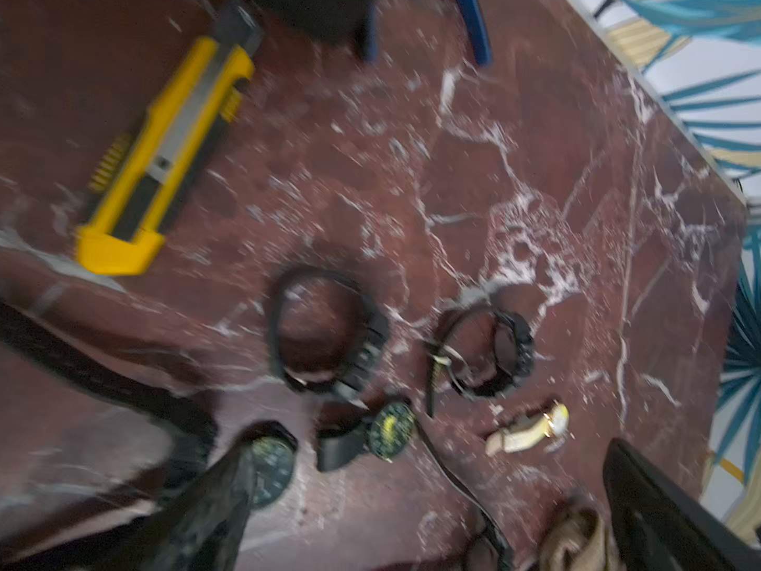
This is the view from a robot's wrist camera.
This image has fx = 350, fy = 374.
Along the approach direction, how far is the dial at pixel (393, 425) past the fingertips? 12.0 centimetres
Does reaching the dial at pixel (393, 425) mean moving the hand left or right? left
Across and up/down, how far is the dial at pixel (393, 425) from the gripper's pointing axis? left 2.6 centimetres, down 13.9 centimetres
